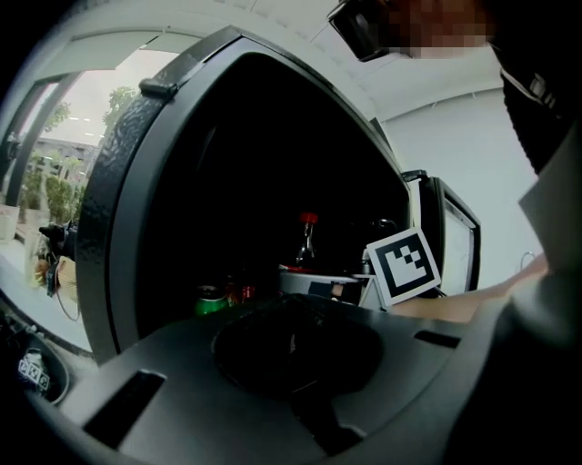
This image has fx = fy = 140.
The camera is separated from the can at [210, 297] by 6.4 inches.
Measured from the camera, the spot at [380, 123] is 26.3 inches away.
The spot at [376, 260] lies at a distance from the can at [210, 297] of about 8.5 inches.
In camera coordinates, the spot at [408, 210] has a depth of 8.4 inches.
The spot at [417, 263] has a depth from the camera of 4.5 inches.
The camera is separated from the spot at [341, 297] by 5.6 inches.
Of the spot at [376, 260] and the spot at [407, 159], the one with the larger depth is the spot at [407, 159].
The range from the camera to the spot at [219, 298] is 6.5 inches.
